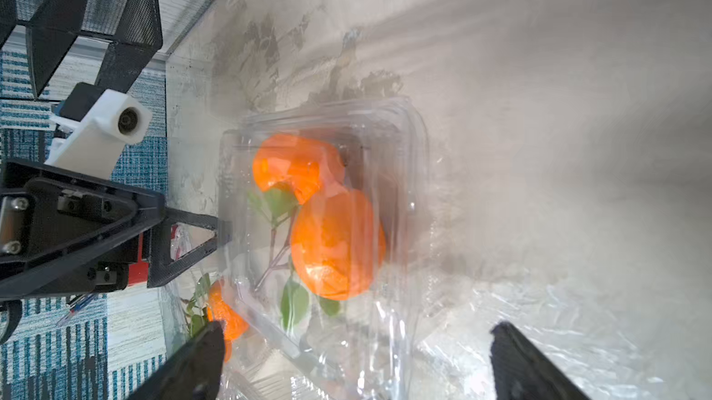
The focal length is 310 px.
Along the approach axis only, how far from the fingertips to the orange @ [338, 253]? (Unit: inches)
3.1 in

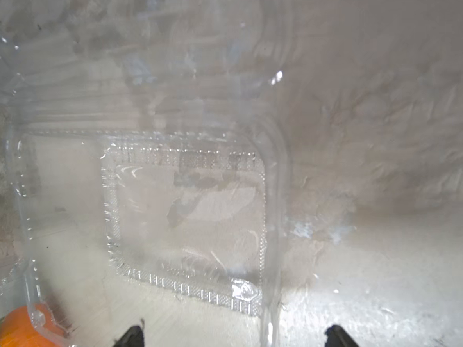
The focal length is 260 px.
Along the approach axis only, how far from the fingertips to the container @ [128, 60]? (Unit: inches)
5.3 in

